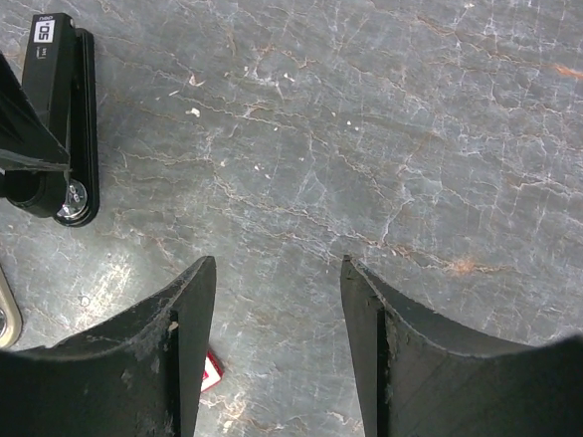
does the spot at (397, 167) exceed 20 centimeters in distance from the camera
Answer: Yes
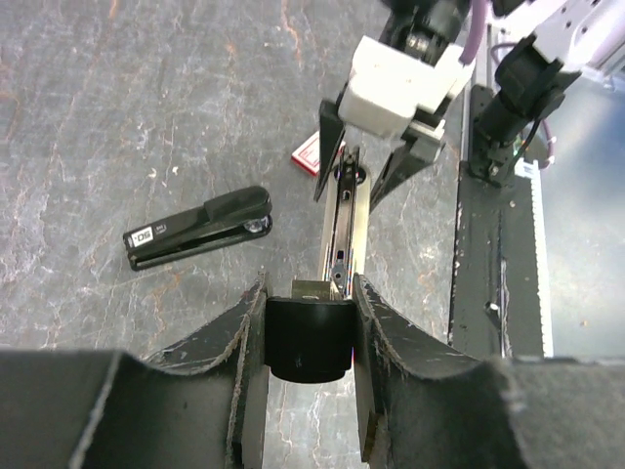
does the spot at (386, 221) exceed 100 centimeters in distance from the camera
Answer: No
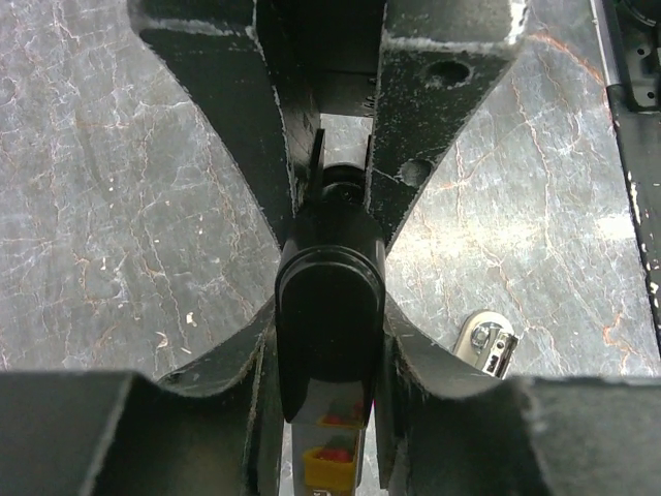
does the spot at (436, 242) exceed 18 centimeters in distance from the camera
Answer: Yes
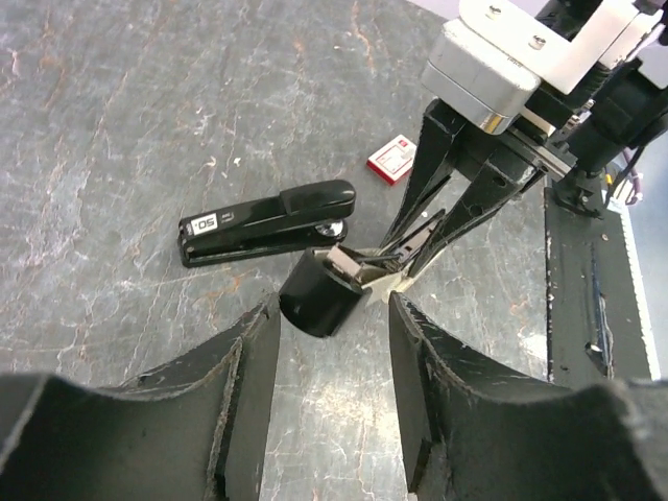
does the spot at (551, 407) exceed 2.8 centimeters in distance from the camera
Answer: Yes
